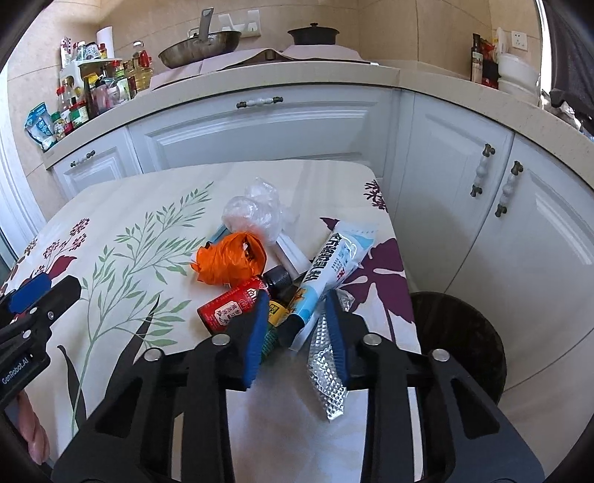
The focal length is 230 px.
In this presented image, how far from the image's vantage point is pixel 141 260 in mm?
207

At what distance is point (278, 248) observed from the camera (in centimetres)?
19.4

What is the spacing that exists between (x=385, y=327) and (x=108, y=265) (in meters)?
0.294

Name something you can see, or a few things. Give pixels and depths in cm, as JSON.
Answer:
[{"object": "white-and-blue toothpaste tube", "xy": [333, 256], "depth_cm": 15.2}, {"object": "orange plastic bag", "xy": [230, 260], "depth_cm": 15.8}, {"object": "dark round bin", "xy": [460, 334], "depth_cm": 32.9}, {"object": "red bottle", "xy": [230, 307], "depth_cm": 14.2}, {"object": "silver blister pack", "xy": [327, 375], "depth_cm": 11.4}]

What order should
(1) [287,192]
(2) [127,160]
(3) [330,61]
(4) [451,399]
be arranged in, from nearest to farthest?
(4) [451,399]
(1) [287,192]
(3) [330,61]
(2) [127,160]

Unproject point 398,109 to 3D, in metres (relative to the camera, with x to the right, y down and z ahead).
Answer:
(0.307, -0.396, 0.568)

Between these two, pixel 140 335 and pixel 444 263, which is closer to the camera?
pixel 140 335

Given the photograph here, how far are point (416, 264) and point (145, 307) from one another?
728 millimetres

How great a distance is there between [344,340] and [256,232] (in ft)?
0.370

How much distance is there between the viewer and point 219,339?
0.252 ft

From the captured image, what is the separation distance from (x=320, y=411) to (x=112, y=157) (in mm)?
765

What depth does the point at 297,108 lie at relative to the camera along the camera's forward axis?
54.1 centimetres

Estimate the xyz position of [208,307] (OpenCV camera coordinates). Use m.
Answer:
(-0.060, 0.045, 0.141)

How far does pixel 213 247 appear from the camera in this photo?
16.6 centimetres

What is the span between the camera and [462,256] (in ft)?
1.485

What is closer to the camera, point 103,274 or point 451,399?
point 451,399

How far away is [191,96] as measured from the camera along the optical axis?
445mm

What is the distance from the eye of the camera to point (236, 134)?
0.555m
